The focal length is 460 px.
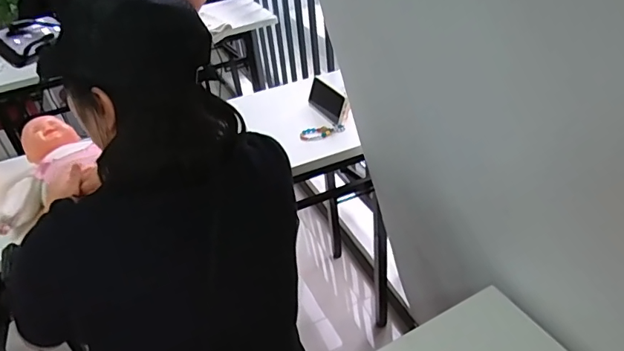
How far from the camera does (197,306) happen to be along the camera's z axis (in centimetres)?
64.5

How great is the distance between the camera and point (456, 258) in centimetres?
83.8

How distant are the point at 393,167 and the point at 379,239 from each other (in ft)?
1.687

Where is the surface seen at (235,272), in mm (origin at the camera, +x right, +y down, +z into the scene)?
(-109, 139, 657)

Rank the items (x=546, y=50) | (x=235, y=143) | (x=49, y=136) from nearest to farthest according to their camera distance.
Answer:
1. (x=546, y=50)
2. (x=235, y=143)
3. (x=49, y=136)

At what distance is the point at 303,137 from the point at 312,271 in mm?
1321

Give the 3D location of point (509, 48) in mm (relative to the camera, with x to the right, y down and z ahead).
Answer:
(217, -140, 504)

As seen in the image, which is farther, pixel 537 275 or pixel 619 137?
pixel 537 275

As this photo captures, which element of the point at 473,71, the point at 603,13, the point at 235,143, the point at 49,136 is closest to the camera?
the point at 603,13

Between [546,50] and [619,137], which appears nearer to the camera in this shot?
[619,137]

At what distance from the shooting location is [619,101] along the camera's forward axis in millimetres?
389

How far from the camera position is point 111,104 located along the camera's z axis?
0.556 metres

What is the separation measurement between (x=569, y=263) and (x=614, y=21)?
287 millimetres

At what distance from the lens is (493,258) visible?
0.693 metres

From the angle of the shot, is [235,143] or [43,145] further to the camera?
[43,145]

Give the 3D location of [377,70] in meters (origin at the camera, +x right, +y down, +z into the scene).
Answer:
(0.104, -0.169, 0.733)

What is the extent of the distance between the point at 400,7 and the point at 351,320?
1.809 m

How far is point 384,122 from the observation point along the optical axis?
816 millimetres

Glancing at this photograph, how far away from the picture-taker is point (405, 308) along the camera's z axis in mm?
1520

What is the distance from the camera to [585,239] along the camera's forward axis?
1.618ft

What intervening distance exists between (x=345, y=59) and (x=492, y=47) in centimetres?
35.2

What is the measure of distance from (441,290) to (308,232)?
1.289 m

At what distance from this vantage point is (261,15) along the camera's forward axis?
2.151m
